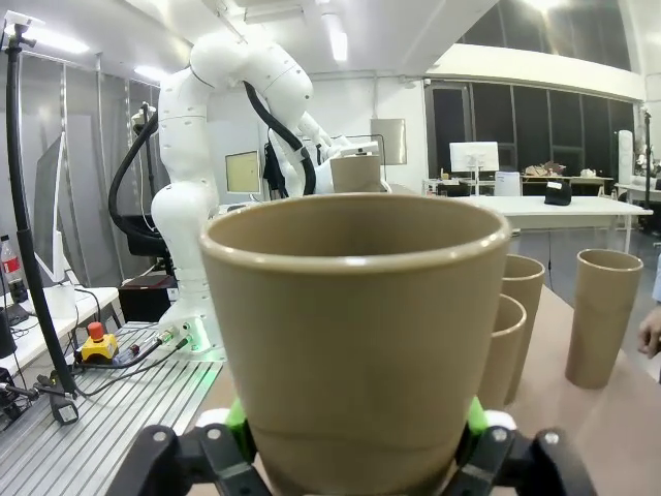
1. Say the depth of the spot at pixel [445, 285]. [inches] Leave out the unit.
2.6
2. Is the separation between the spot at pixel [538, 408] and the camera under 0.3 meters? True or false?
false
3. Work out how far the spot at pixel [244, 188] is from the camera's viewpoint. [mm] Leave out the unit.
3281
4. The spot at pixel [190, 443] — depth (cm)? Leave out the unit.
9.4
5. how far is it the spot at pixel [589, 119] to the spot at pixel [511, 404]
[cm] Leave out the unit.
643.1
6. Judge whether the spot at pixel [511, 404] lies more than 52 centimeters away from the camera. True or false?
false
